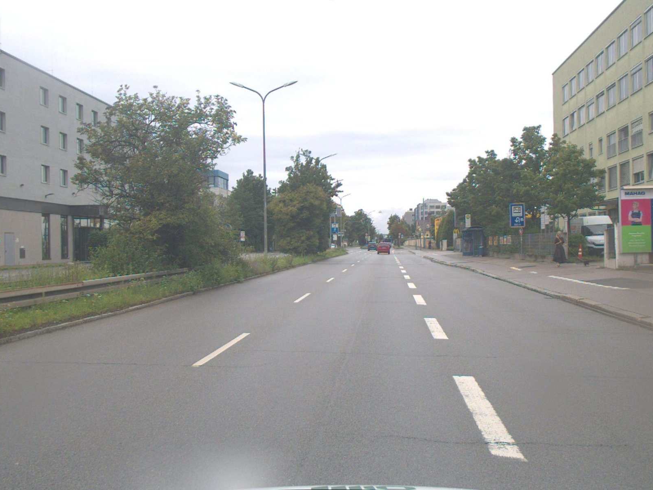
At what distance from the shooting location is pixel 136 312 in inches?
564

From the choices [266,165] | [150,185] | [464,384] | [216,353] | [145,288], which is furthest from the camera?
[266,165]

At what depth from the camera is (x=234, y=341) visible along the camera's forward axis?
33.3 ft

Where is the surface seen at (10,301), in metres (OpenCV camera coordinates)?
(-5.29, 0.89, 11.04)

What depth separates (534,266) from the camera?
3512 centimetres

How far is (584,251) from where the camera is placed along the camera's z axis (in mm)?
37592

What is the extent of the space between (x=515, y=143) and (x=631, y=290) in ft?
102

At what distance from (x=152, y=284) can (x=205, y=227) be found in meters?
3.85

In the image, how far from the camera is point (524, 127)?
155 feet

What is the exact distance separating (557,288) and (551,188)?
1859 cm

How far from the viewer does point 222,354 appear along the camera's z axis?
29.9 ft

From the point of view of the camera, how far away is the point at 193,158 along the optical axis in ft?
62.3

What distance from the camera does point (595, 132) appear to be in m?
59.2

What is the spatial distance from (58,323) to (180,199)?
909 centimetres

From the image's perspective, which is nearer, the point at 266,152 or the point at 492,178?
the point at 266,152

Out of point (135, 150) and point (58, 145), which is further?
point (58, 145)

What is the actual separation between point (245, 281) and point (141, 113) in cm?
744

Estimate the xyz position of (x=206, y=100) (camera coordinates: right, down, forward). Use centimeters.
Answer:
(-351, -403, 1928)

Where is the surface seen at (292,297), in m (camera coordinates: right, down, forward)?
(-0.95, 1.40, 18.59)

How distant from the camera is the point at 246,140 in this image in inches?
815

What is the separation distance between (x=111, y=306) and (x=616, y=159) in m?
50.0

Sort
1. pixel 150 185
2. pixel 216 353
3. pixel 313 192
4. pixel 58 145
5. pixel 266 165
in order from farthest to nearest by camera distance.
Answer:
1. pixel 58 145
2. pixel 313 192
3. pixel 266 165
4. pixel 150 185
5. pixel 216 353

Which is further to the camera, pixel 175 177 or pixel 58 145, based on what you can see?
pixel 58 145
